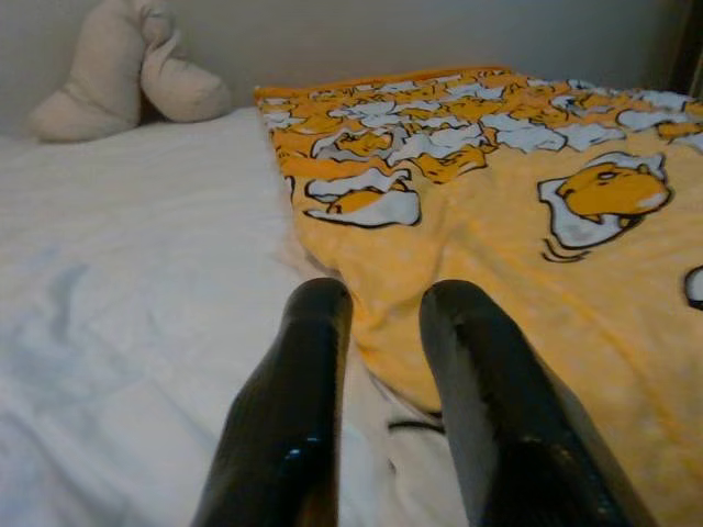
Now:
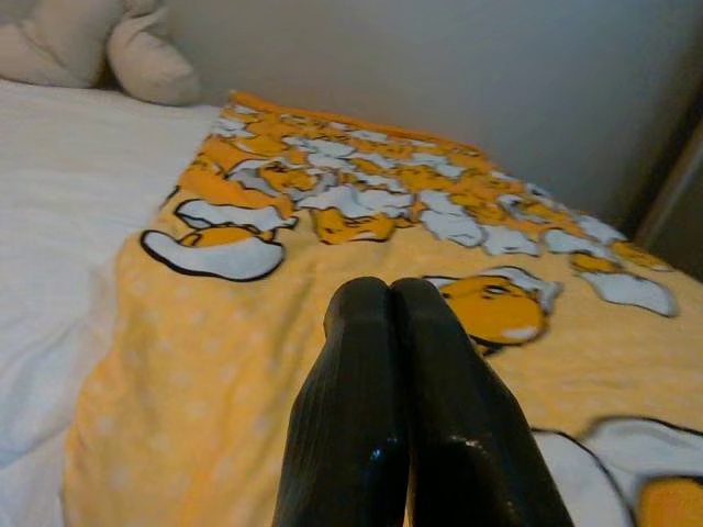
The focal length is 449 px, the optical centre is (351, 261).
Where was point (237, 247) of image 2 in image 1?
[383, 202]
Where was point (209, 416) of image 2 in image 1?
hidden
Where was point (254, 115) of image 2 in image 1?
[288, 103]
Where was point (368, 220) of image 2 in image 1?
[459, 154]
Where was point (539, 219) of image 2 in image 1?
[602, 107]
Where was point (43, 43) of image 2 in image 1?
[89, 99]
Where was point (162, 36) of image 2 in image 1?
[183, 57]
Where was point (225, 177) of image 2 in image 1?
[314, 159]
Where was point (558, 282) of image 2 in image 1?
[658, 153]
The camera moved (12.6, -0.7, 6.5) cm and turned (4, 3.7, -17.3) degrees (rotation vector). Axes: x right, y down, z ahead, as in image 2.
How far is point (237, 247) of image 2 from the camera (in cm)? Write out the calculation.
Match in image 1: (383, 202)
Lens distortion: small
With the camera's turn undone = (383, 202) rotated by (-4, -3.7, 17.3) degrees = (366, 241)
Disparity in x = 366 − 237 = 129 px
Pixels from centre = 366 − 351 = 15 px
Depth = (focal length × move right − pixels from centre × move ahead) / disparity = (449 × 12.6 − 15 × 6.5) / 129 = (5657.4 − 97.5) / 129 = 5559.9 / 129 = 43.1 cm
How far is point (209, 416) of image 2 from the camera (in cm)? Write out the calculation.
Match in image 1: hidden, so can't triangulate
Depth by eye ≈ 26.6 cm
